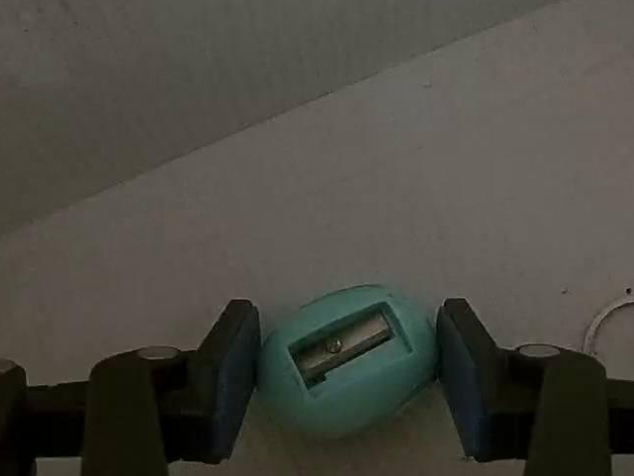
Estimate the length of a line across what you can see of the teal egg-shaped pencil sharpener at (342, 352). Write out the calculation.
Physical size: about 2.8 cm
Opposite edges: (321, 297), (371, 425)
Apparent size = sqrt((371 - 321)^2 + (425 - 297)^2) = 137 px
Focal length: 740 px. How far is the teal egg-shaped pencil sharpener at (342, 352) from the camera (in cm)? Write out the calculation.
Depth = focal length * physical size / apparent size = 740 * 2.8 / 137 = 15.1 cm
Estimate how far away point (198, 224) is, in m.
0.18
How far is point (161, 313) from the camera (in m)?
0.17
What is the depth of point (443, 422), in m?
0.16
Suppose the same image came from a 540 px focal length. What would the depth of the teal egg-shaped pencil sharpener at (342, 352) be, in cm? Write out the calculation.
Depth = focal length * physical size / apparent size = 540 * 2.8 / 137 = 11.0 cm
